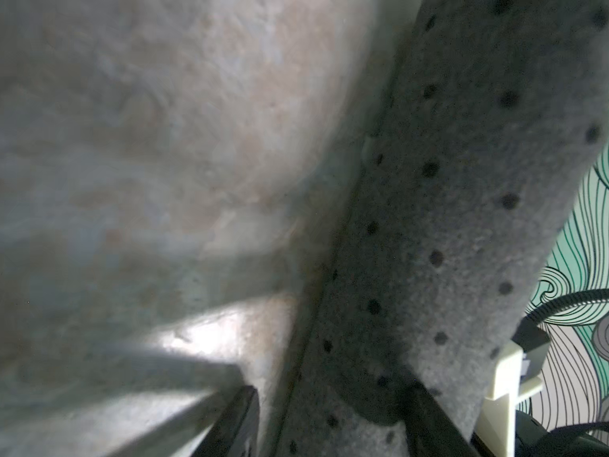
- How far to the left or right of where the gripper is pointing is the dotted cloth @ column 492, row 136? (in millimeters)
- 44 mm to the right or so.
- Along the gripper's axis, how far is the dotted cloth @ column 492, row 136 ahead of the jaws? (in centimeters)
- Around 1.4 cm to go.
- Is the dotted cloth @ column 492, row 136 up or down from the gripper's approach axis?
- Move the gripper up.
